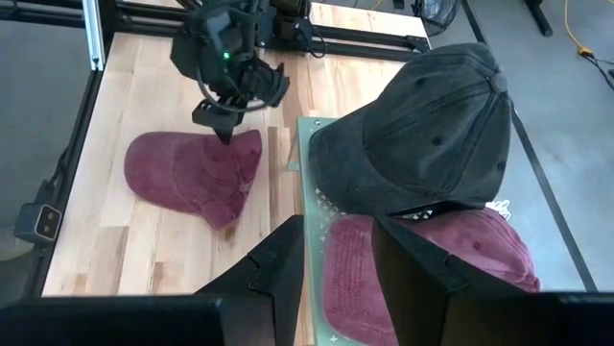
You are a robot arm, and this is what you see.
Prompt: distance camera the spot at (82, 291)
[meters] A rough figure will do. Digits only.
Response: 0.43

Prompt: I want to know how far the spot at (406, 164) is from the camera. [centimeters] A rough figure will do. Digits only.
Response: 32

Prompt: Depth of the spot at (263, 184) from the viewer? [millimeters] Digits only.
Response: 566

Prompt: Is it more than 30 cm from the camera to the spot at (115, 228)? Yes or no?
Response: Yes

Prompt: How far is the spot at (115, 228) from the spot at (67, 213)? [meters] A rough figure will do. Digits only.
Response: 0.08

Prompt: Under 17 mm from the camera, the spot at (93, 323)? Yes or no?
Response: No

